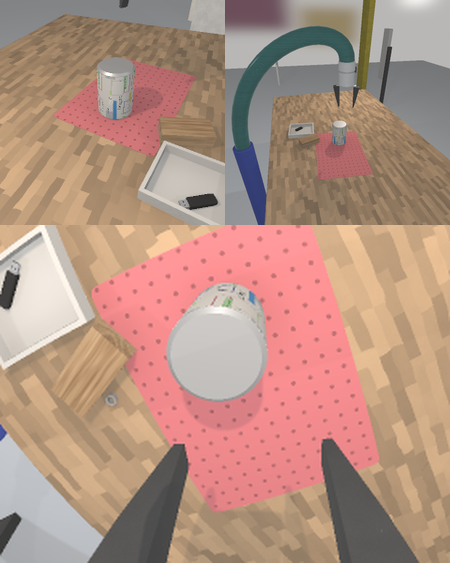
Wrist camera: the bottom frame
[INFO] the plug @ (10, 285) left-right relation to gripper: Left.
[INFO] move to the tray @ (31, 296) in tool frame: 10 inches to the left, then 2 inches up, then 8 inches forward.
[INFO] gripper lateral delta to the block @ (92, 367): 7 inches to the left.
